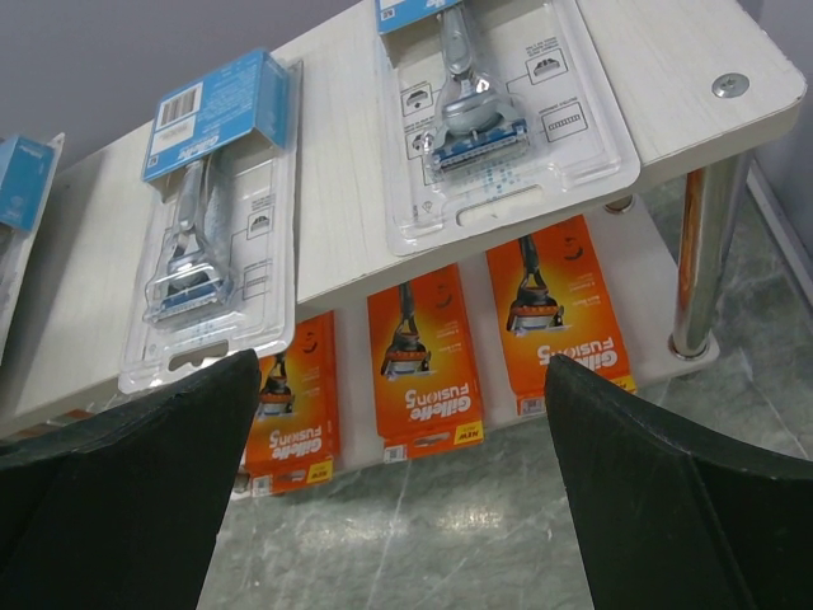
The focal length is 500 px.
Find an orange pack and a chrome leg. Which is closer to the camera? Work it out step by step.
Orange pack: at (424, 369), depth ≈ 47.9 cm
Chrome leg: at (715, 187), depth ≈ 21.8 cm
Compare the depths: 21.8 < 47.9
Closer: chrome leg
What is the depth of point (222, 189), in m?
0.273
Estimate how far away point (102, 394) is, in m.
0.266
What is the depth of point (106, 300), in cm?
28.3
